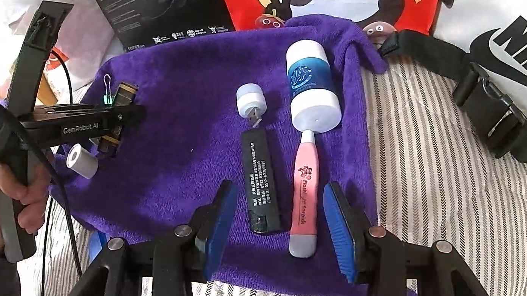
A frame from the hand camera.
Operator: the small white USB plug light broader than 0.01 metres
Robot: Yes.
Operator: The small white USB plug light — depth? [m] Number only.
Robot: 0.179
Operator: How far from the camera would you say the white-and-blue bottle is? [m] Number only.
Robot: 0.160
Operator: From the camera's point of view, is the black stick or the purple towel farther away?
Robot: purple towel
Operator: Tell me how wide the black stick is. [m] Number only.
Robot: 0.020
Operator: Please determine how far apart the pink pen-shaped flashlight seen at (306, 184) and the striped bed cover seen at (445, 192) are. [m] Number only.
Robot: 0.107
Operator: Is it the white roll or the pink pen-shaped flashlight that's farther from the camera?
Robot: white roll
